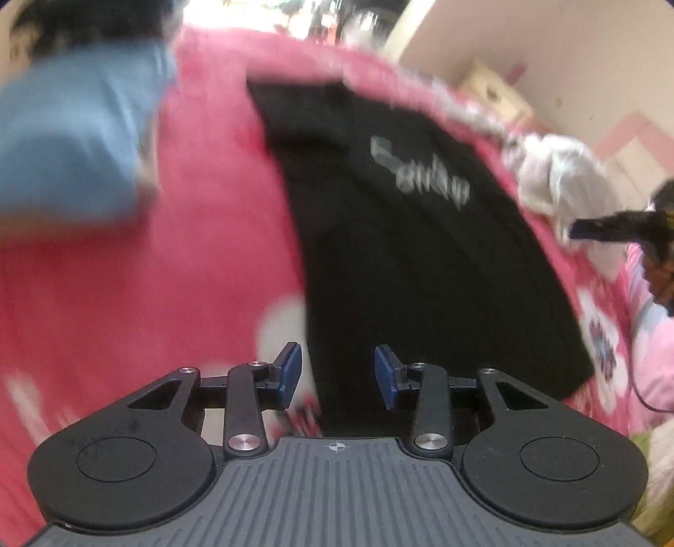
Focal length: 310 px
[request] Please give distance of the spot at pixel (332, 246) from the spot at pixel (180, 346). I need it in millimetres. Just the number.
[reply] 151
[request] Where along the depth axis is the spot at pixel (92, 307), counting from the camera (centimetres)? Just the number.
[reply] 17.0
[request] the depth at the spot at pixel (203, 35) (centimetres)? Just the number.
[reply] 42.5
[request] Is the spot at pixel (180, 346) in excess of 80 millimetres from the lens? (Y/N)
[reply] Y
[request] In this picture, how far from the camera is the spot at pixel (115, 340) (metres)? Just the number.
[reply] 0.169
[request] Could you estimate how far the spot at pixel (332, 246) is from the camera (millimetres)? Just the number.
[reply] 274
